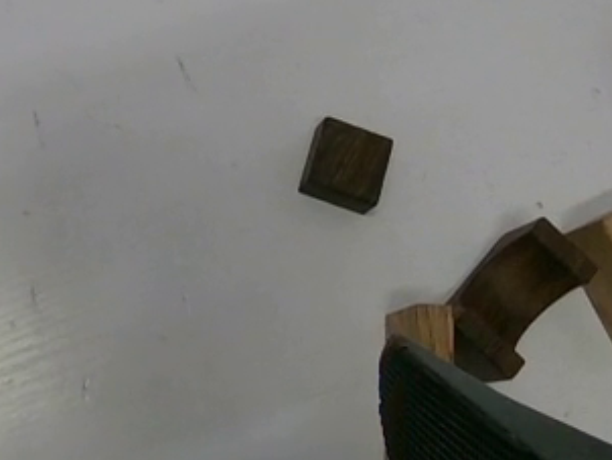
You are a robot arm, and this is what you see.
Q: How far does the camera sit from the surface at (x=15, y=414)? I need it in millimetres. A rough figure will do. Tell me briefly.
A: Maybe 272 millimetres.
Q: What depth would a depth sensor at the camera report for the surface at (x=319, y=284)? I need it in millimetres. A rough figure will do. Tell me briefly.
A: Around 320 millimetres.
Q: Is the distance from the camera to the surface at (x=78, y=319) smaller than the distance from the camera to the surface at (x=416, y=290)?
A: Yep
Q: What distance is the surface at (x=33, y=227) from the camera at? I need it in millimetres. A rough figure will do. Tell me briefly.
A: Somewhere near 291 millimetres.
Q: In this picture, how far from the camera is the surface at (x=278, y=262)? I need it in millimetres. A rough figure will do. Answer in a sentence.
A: Its depth is about 317 millimetres.
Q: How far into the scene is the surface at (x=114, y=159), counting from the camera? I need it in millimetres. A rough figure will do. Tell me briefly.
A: 307 millimetres from the camera.
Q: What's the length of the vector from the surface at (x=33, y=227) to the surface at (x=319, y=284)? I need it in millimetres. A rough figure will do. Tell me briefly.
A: 114 millimetres or so.
